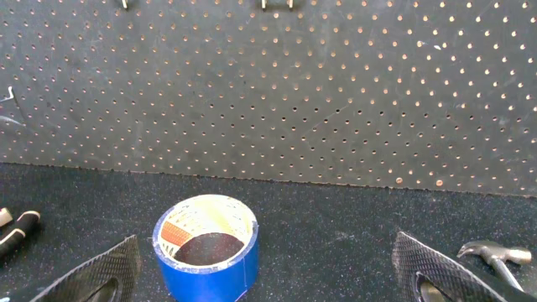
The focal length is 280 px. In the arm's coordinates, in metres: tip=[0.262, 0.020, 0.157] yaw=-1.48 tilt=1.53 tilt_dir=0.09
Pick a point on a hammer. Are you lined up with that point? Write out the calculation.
Hammer: pixel (496, 253)
Spot straight below the gripper: below the image
Gap right in the image ≈ 0.222 m
Gap up in the image ≈ 0.113 m
Image right, in the arm's axes = (cos(yaw), sin(yaw)) = (cos(-1.48), sin(-1.48)) = (0.091, -0.996)
Image up, in the arm's axes = (-sin(yaw), cos(yaw)) = (0.996, 0.091)
Move = gap right · image right + gap up · image up = 0.222 · (0.091, -0.996) + 0.113 · (0.996, 0.091) = (0.133, -0.211) m
Target = tip + move = (0.262, 0.020) + (0.133, -0.211) = (0.395, -0.191) m
Distance to move = √(0.133² + (-0.211)²) = 0.249 m
Lined up (within 0.02 m)? 0.249 ≥ 0.02, so no
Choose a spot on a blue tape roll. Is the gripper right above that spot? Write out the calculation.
Blue tape roll: pixel (205, 247)
Spot straight below the gripper: below the image
Gap right in the image ≈ -0.064 m
Gap up in the image ≈ 0.124 m
Image right, in the arm's axes = (cos(yaw), sin(yaw)) = (cos(-1.48), sin(-1.48)) = (0.091, -0.996)
Image up, in the arm's axes = (-sin(yaw), cos(yaw)) = (0.996, 0.091)
Move = gap right · image right + gap up · image up = -0.064 · (0.091, -0.996) + 0.124 · (0.996, 0.091) = (0.118, 0.075) m
Target = tip + move = (0.262, 0.020) + (0.118, 0.075) = (0.380, 0.095) m
Distance to move = √(0.118² + 0.075²) = 0.140 m
Lined up (within 0.02 m)? 0.140 ≥ 0.02, so no
